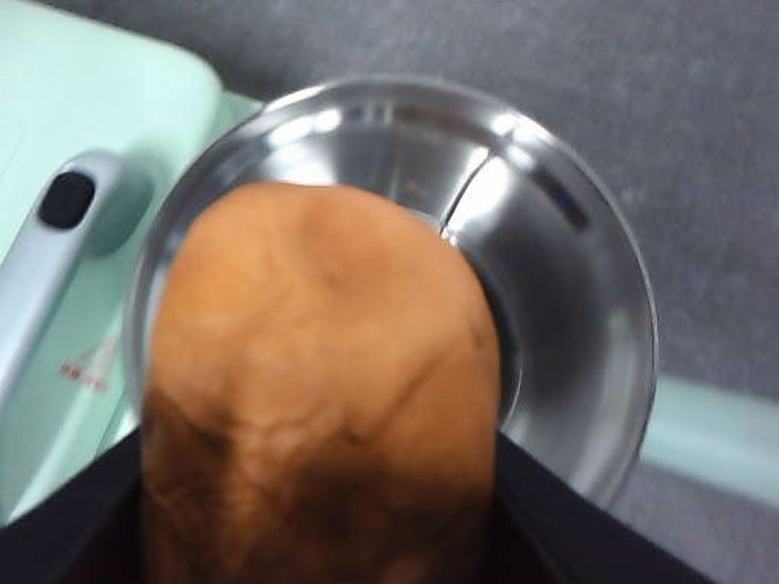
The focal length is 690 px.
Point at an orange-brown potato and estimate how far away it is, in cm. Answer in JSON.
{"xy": [319, 418], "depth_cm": 7.5}
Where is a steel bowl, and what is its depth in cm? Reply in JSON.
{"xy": [506, 191], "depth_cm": 22.3}
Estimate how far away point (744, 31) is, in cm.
38.2
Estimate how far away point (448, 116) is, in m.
0.21
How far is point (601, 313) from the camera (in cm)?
21.2
